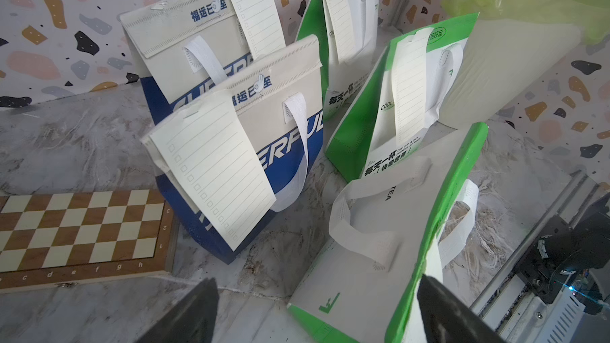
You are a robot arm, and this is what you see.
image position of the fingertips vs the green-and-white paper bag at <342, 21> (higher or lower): lower
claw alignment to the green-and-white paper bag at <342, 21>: right 4.1 centimetres, up 11.3 centimetres
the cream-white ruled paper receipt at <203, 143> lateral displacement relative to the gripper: left 9.2 centimetres
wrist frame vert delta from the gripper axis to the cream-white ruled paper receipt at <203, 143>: up 1.9 centimetres
